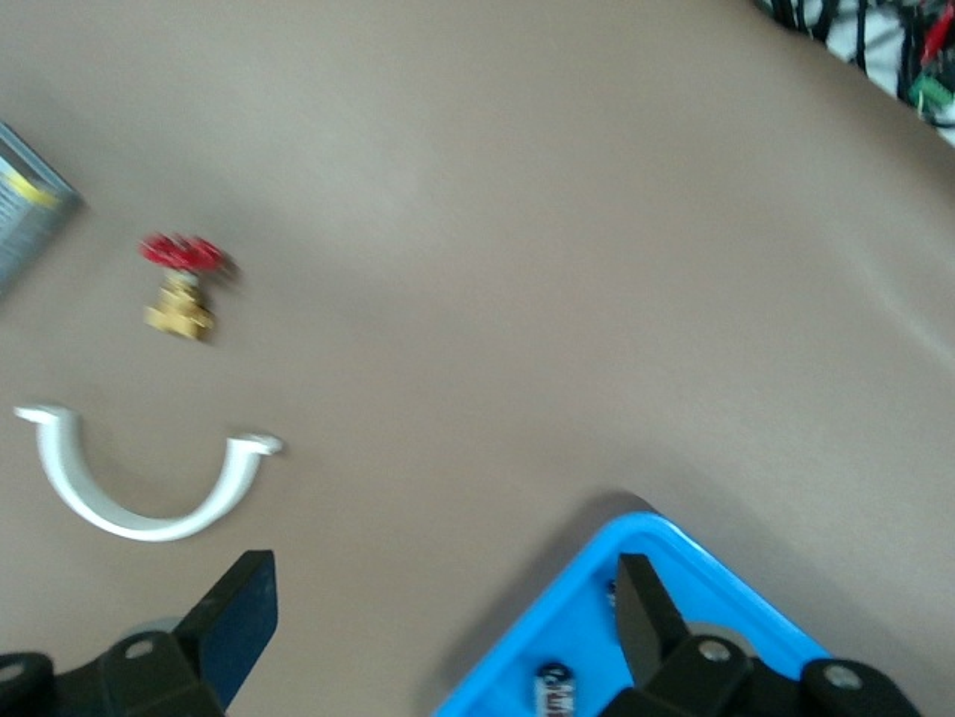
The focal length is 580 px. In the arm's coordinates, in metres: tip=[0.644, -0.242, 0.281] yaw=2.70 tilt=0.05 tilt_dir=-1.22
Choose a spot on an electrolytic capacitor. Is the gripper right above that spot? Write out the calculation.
Electrolytic capacitor: at (555, 690)
Going straight down, the gripper lands at: (483, 426)
Error right in the picture ≈ 0.051 m
Error up in the picture ≈ -0.196 m
Picture right, in the arm's axes = (cos(yaw), sin(yaw)) = (cos(2.70), sin(2.70)) = (-0.904, 0.427)
Picture up, in the arm's axes = (-sin(yaw), cos(yaw)) = (-0.427, -0.904)
Move = error right × picture right + error up × picture up = 0.051 × (-0.904, 0.427) + (-0.196) × (-0.427, -0.904) = (0.038, 0.199) m
Goal = tip + move = (0.644, -0.242) + (0.038, 0.199) = (0.682, -0.043) m
Distance to move = √(0.038² + 0.199²) = 0.203 m
Lined up (within 0.02 m)? 0.203 ≥ 0.02, so no
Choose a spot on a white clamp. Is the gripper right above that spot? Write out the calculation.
White clamp: at (57, 424)
Going straight down, the gripper lands at: (483, 426)
Error right in the picture ≈ -0.335 m
Error up in the picture ≈ 0.007 m
Picture right, in the arm's axes = (cos(yaw), sin(yaw)) = (cos(2.70), sin(2.70)) = (-0.904, 0.427)
Picture up, in the arm's axes = (-sin(yaw), cos(yaw)) = (-0.427, -0.904)
Move = error right × picture right + error up × picture up = -0.335 × (-0.904, 0.427) + 0.007 × (-0.427, -0.904) = (0.300, -0.149) m
Goal = tip + move = (0.644, -0.242) + (0.300, -0.149) = (0.944, -0.391) m
Distance to move = √(0.300² + (-0.149)²) = 0.335 m
Lined up (within 0.02 m)? 0.335 ≥ 0.02, so no
